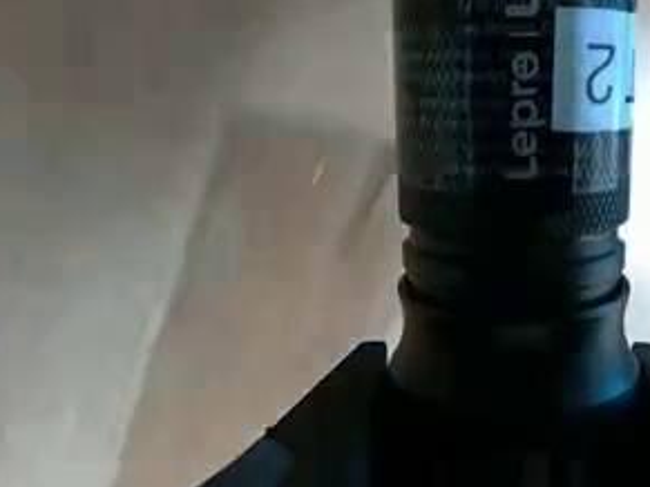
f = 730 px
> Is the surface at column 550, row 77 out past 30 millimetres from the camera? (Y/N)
Y
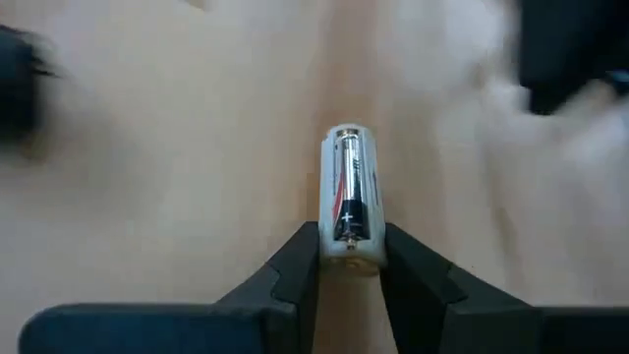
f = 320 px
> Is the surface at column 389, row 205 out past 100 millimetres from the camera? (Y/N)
Y
